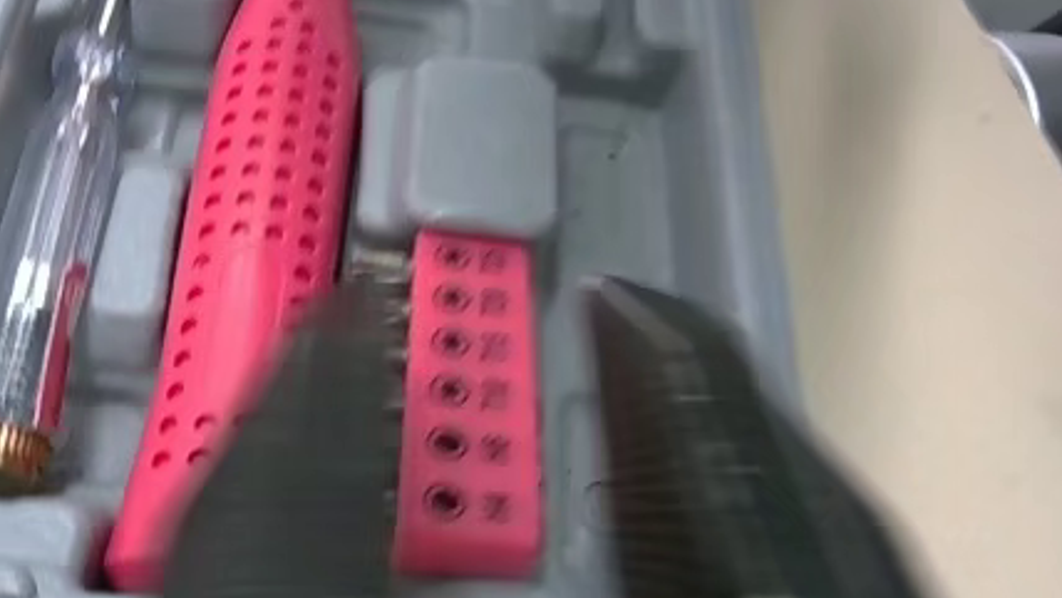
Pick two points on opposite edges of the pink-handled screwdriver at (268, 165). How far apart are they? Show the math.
True size ≈ 2.1 cm
Opposite edges: (199, 150), (347, 183)
Apparent size = √((347 − 199)² + (183 − 150)²) = 152 px
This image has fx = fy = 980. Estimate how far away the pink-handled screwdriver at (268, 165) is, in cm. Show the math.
Distance = focal length × true size ÷ apparent size = 980 × 2.1 ÷ 152 = 13.5 cm
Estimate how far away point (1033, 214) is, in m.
0.188
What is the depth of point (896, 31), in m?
0.212
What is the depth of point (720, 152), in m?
0.148
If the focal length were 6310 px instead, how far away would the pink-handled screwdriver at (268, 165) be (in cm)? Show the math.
Distance = focal length × true size ÷ apparent size = 6310 × 2.1 ÷ 152 = 87.2 cm
